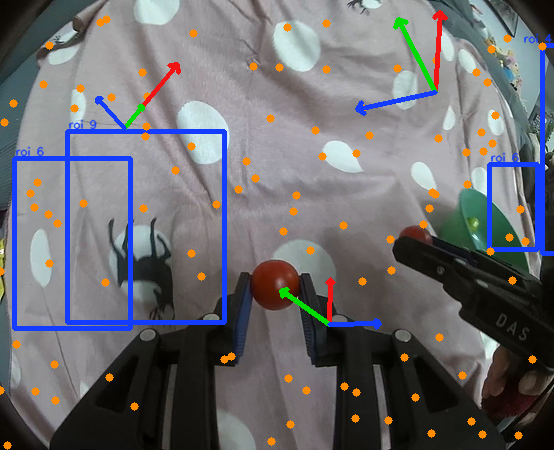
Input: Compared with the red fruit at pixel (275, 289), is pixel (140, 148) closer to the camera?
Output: no
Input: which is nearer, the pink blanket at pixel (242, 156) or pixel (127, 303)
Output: pixel (127, 303)
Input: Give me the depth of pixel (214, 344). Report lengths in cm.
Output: 7cm
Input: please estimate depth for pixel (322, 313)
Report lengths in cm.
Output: 8cm
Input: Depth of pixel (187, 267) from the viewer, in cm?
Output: 16cm
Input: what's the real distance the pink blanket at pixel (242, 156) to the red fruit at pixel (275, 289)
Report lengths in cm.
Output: 16cm
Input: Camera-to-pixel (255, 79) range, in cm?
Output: 21cm
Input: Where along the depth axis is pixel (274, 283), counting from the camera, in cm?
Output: 10cm
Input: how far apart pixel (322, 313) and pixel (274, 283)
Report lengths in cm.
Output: 3cm
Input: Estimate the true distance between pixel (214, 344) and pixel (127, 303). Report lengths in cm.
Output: 15cm
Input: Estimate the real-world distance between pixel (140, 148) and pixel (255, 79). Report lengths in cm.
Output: 15cm
